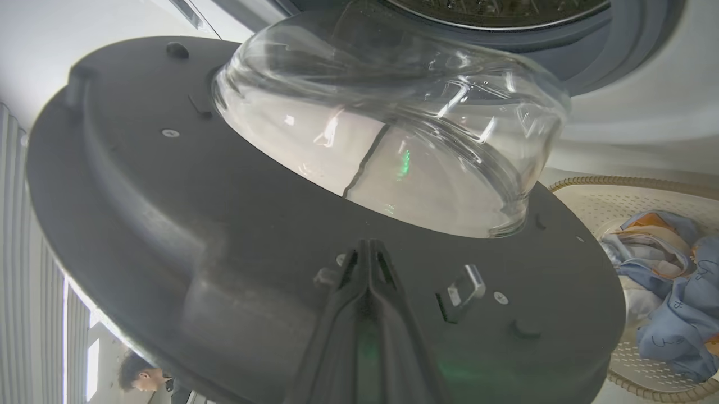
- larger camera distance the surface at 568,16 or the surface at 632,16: surface at 568,16
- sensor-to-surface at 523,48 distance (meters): 0.292
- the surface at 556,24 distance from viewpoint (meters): 0.266
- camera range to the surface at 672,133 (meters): 0.267
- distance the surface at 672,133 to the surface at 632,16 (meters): 0.186
